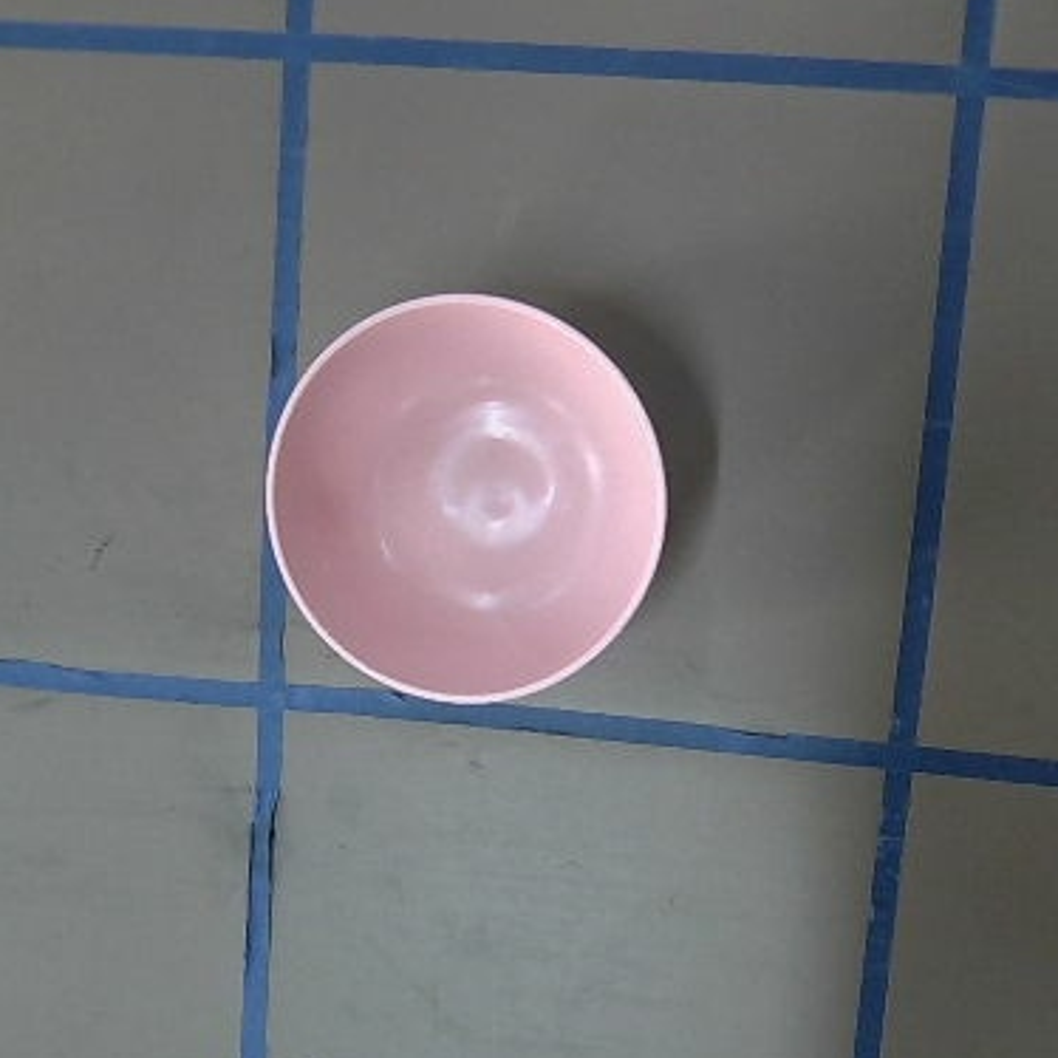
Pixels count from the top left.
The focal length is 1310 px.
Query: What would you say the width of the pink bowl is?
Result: 13.3 cm
